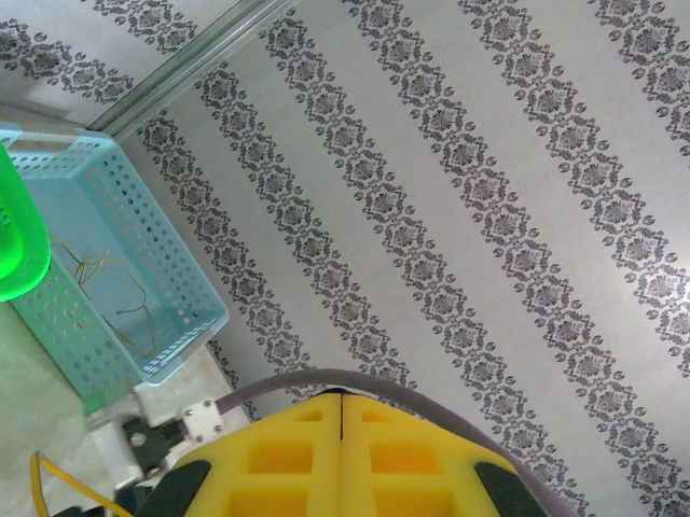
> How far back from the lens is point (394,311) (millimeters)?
It's 664 millimetres away.
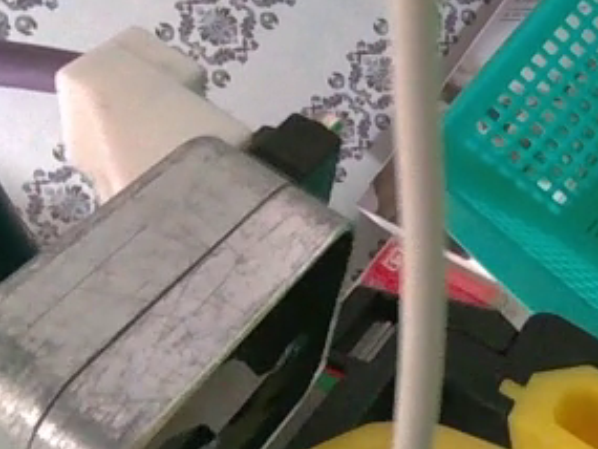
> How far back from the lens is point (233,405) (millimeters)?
It's 112 millimetres away.
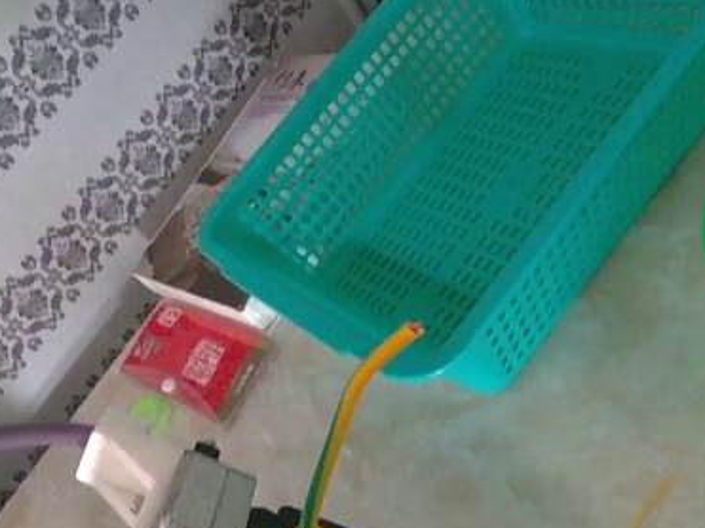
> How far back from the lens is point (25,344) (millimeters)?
It's 694 millimetres away.
